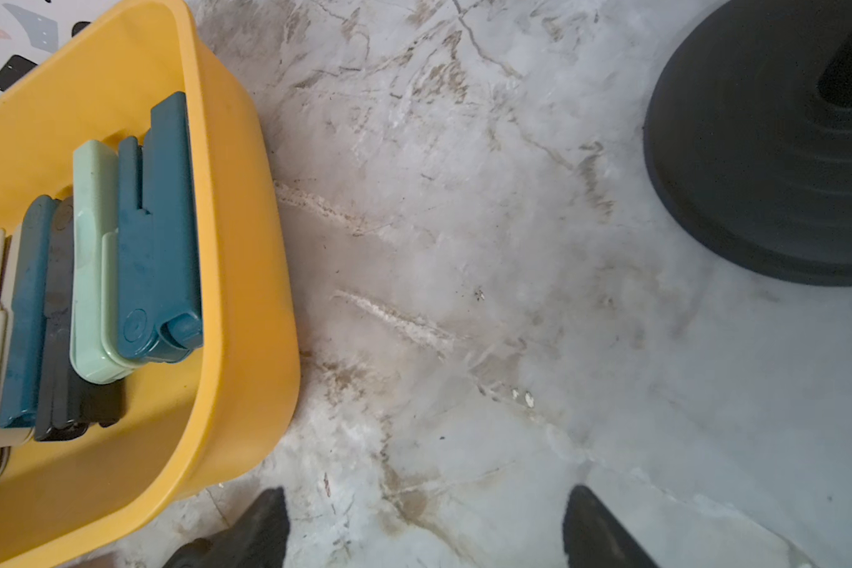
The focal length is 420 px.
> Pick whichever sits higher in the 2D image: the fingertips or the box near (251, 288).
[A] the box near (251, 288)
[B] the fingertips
A
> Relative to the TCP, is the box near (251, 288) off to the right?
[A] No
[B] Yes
A
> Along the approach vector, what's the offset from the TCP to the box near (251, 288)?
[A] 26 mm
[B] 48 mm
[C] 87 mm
C
